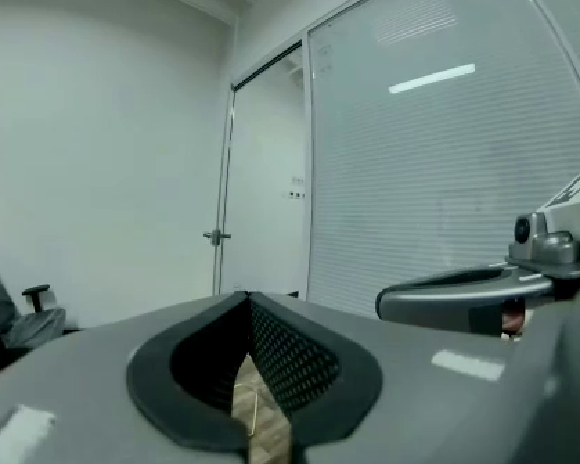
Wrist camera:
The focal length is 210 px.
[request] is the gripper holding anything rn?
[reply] No, nothing visible in its jaws
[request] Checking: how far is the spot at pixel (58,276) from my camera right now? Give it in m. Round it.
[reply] 0.9 m.
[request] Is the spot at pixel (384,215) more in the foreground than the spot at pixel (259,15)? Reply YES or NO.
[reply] YES.
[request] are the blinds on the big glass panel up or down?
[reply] Down
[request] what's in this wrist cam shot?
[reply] A grey gripper with black textured pads in a white-walled office, with a door handle, a glass panel with blinds, part of a chair at left and another gripper-like device at right.
